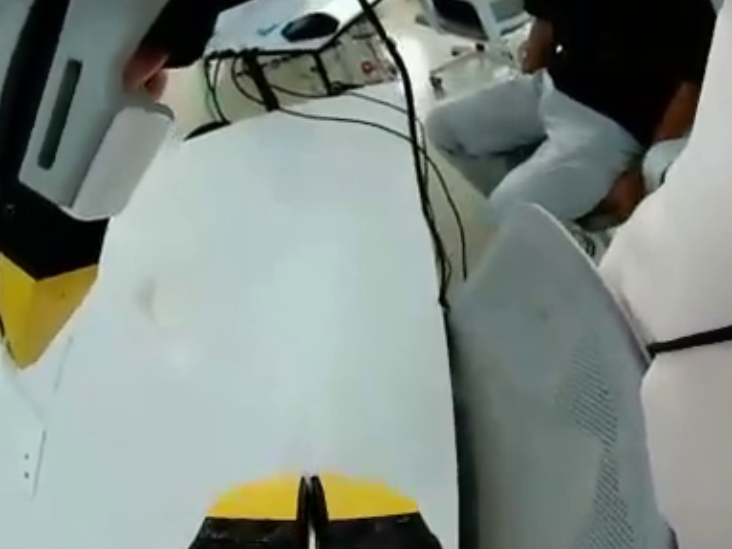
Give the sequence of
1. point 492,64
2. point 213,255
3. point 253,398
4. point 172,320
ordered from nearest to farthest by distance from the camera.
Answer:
point 253,398
point 172,320
point 213,255
point 492,64

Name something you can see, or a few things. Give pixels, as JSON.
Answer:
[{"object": "black cable", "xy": [421, 150]}, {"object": "grey mesh chair", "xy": [562, 400]}, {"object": "seated person", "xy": [601, 37]}]

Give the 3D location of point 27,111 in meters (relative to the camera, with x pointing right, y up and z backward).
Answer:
(-0.089, 0.046, -0.074)

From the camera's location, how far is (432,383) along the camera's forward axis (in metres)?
0.377

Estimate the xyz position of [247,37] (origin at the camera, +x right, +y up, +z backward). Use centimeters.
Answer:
(-20.6, 44.9, -64.5)

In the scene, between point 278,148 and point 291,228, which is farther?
point 278,148

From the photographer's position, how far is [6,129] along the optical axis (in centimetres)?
7.3

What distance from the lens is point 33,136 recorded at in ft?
0.227

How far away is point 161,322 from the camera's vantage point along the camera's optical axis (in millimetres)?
502

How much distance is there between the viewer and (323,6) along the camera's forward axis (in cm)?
62.3

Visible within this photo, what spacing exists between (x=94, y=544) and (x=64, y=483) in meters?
0.109

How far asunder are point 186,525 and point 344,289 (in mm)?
319

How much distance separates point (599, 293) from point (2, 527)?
2.661ft

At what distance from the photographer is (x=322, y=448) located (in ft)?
1.191

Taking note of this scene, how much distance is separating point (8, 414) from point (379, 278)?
0.672 m

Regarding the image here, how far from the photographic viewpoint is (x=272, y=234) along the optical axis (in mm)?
544

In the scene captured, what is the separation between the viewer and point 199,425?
40.2 centimetres
